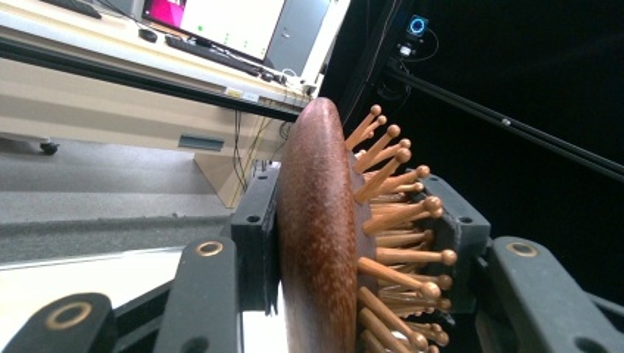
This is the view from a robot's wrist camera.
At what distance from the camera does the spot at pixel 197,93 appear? Approx. 103.9 cm
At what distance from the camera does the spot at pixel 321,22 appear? Approx. 470.3 cm
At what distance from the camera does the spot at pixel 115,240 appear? Approx. 128.4 cm
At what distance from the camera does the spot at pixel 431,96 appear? Approx. 131.8 cm
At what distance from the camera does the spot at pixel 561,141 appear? Approx. 93.9 cm
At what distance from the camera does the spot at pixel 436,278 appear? Approx. 8.2 cm
